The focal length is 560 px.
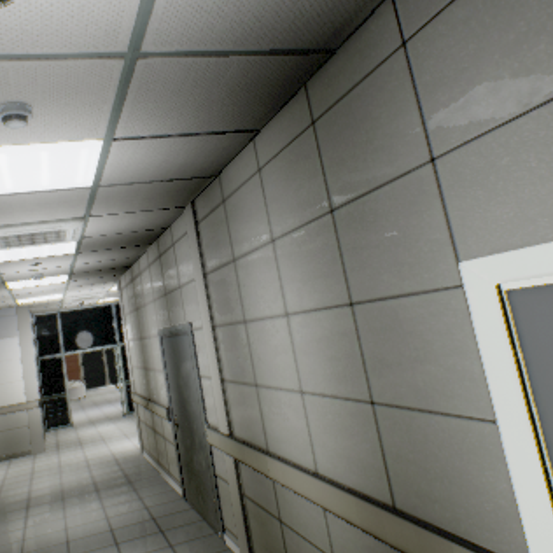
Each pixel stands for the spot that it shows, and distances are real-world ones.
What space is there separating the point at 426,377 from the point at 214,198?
107 inches

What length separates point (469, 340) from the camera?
221 centimetres

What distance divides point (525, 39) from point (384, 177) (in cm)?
85

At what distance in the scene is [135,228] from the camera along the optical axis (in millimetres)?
5957

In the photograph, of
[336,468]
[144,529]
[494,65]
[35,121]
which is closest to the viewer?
[494,65]

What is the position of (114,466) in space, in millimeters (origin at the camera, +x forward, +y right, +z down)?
(9884, -2894, 3298)

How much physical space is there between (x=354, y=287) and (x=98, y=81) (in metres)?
1.58

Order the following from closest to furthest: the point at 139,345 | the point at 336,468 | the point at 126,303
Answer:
the point at 336,468 → the point at 139,345 → the point at 126,303

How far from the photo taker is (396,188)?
2.44m

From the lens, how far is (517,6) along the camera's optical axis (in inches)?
69.3

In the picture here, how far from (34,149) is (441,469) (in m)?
2.64

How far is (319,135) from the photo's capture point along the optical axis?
295 cm

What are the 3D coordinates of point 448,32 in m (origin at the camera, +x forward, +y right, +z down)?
(2.02, 0.60, -0.88)

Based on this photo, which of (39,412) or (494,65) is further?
(39,412)

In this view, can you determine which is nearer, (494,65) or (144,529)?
(494,65)

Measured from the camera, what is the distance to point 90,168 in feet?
11.9

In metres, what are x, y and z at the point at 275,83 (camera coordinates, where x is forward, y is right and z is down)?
(2.86, -0.02, -1.02)

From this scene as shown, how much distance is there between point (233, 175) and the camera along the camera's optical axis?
4.19m

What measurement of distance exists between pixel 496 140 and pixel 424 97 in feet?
1.28

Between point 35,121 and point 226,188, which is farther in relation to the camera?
point 226,188

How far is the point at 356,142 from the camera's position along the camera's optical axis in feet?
8.72

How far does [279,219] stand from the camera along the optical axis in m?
3.56

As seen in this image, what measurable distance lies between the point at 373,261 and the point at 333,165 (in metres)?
0.55
